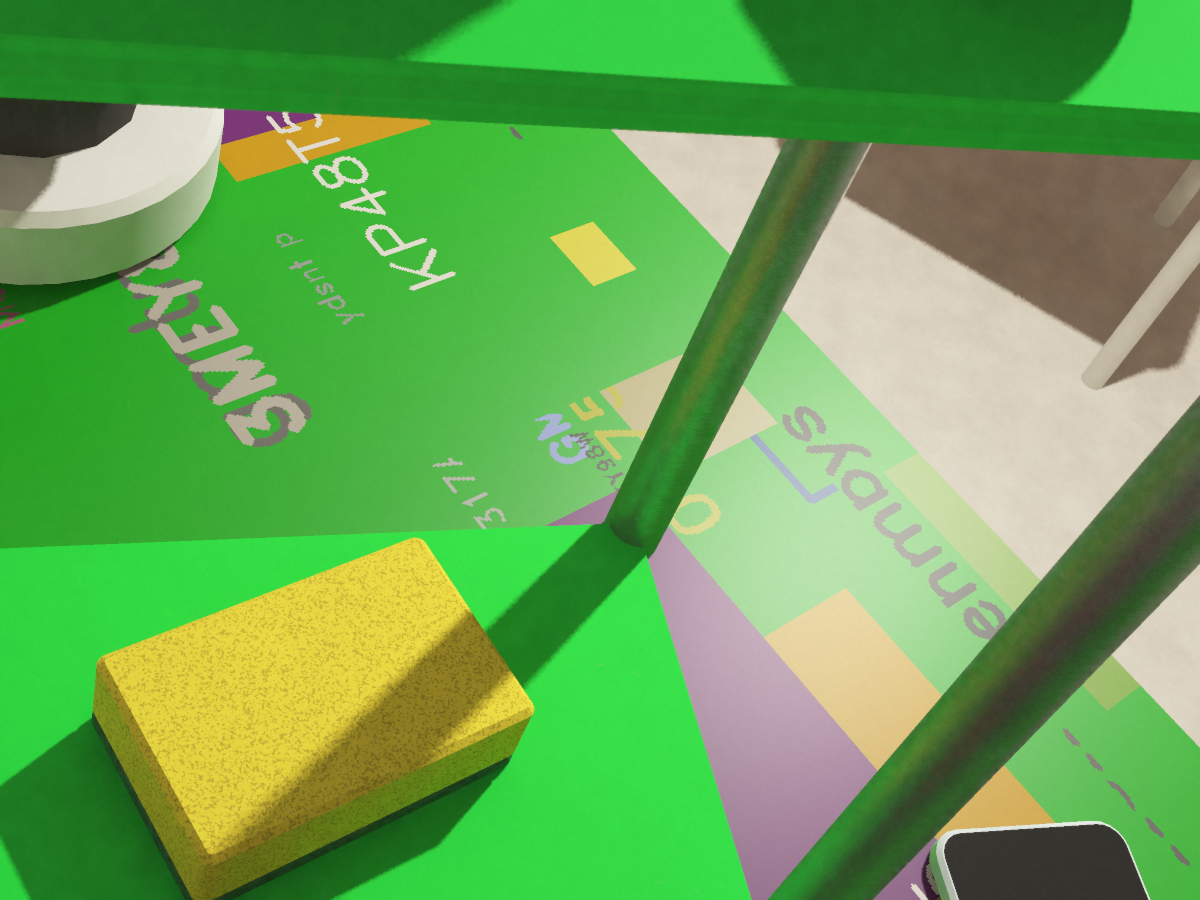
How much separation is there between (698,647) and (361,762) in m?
0.146

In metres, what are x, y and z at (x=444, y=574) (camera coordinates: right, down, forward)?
(-0.047, 0.037, 0.491)

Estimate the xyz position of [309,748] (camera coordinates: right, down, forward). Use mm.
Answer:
(-78, 81, 443)

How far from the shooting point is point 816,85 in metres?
0.201

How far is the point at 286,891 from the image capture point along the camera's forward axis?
452mm

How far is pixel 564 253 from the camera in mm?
654

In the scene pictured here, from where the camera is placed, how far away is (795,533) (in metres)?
0.596

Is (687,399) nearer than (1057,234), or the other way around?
(687,399)

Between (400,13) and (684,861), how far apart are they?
35.3cm

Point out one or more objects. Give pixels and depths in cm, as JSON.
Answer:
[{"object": "sponge", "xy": [306, 718], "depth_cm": 44.8}]

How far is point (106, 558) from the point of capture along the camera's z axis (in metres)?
0.501

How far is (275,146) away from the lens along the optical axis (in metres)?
0.646

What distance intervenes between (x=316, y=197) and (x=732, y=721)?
260mm

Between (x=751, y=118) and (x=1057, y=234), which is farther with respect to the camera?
(x=1057, y=234)

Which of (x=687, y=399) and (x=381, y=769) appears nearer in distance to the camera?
(x=381, y=769)

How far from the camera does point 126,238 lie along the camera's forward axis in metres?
0.568

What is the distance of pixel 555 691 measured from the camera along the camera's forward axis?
0.516 metres

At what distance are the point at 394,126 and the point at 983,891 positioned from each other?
37.5 centimetres
